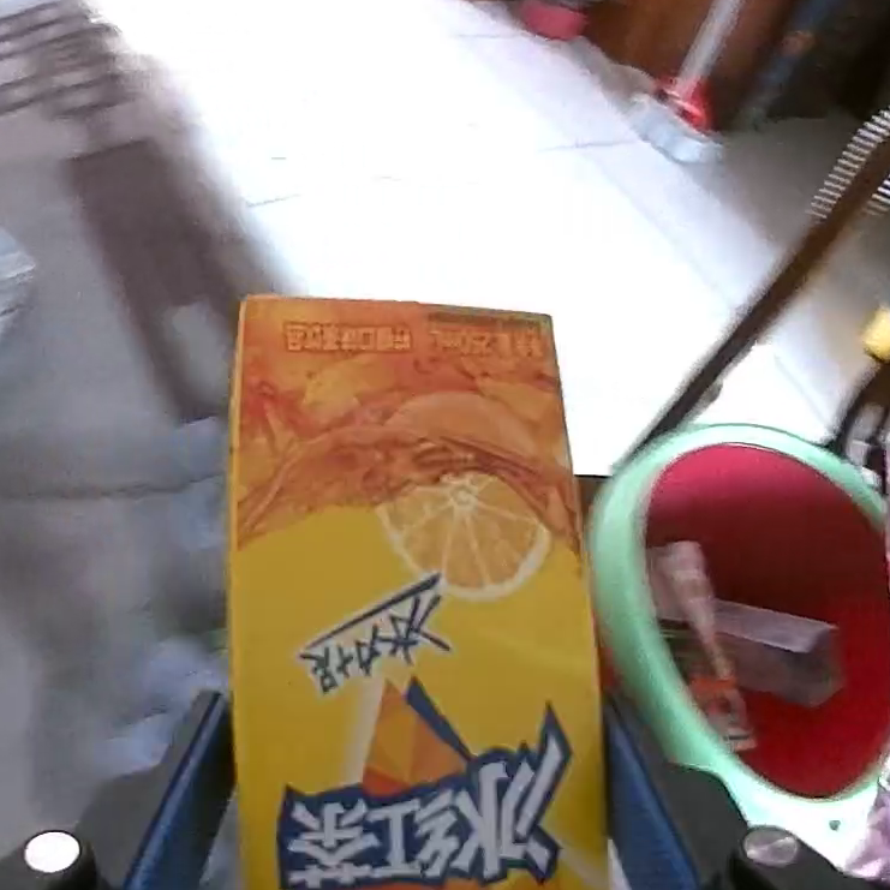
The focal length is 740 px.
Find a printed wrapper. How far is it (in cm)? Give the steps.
Location: (417, 672)
Edge pixels: (235, 706), (597, 686)
Size in pixels = √((597 − 235)² + (706 − 686)²) = 363 px
Real size ≈ 5.4 cm
Distance = focal length × real size / size in pixels = 740 × 5.4 / 363 = 11.0 cm
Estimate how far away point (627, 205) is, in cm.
164.5
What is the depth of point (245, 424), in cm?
11.2
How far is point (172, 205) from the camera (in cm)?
31.1
